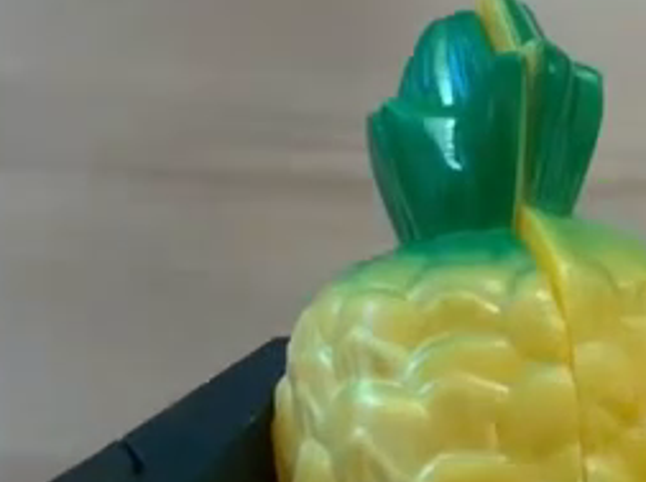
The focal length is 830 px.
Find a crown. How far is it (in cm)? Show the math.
Pixel: (491, 116)
Edges: (369, 130), (603, 89)
Span in pixels = √((603 - 369)² + (130 - 89)²) = 238 px
Actual span ≈ 2.8 cm
Depth = focal length × actual span / span in pixels = 830 × 2.8 / 238 = 9.8 cm
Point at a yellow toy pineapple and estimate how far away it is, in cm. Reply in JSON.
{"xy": [504, 437], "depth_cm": 7.1}
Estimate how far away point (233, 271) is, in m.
0.22
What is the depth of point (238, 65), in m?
0.23
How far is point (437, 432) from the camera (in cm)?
7.1
